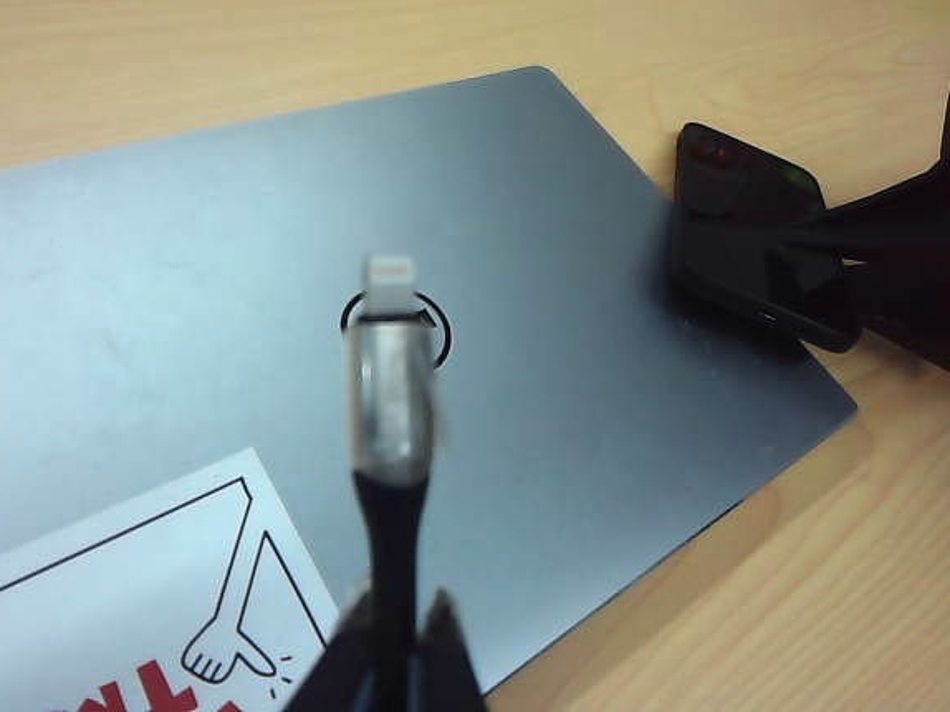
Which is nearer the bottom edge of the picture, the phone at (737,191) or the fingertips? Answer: the fingertips
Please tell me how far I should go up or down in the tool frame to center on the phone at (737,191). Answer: down by 4.7 cm
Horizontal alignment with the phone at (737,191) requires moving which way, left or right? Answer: right
